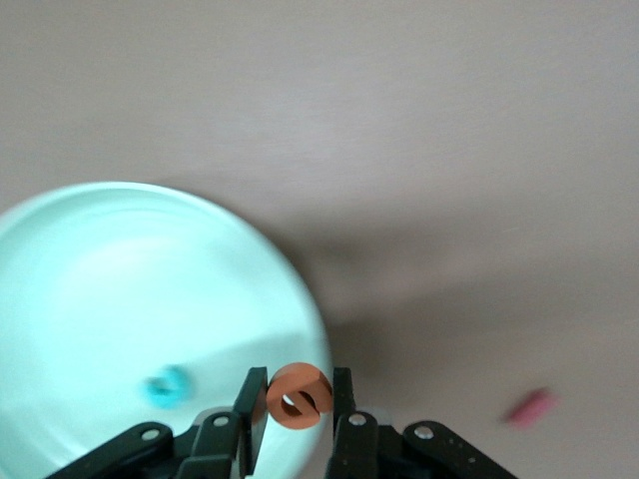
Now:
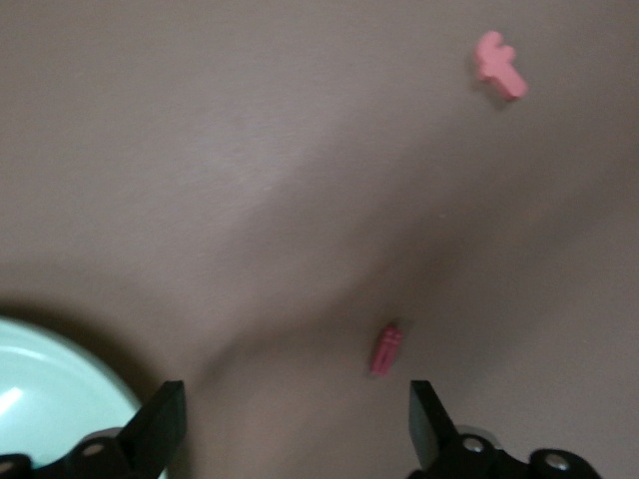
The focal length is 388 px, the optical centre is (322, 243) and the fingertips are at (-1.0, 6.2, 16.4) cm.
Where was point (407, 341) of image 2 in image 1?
[554, 407]
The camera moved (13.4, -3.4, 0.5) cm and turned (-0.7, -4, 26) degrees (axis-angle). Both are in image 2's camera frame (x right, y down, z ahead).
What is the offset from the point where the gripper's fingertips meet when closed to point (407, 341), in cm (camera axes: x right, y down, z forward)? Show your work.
Same point in image 1: (554, 407)
Lens distortion: small
With the camera's turn undone = (554, 407) rotated by (0.7, 4, -26) degrees = (642, 280)
Shift in x = 642 - 407 = 235 px
Pixels from centre = 642 - 322 = 320 px
Depth = (focal length · move right - pixels from centre · move ahead) / shift = (388 · 13.4 - 320 · 0.5) / 235 = (5199.2 - 160) / 235 = 5039.2 / 235 = 21.4 cm
Right of the camera = (x - centre x) · depth / focal length = (407 - 322) · 21.4 / 388 = 4.7 cm
Down from the camera = (y - centre y) · depth / focal length = (341 - 243) · 21.4 / 388 = 5.4 cm
From the fingertips = (right, down, depth) - fingertips = (4.7, 5.4, 21.4) - (-1.0, 6.2, 16.4) = (5.7, -0.8, 5.0) cm
Between the fingers? no
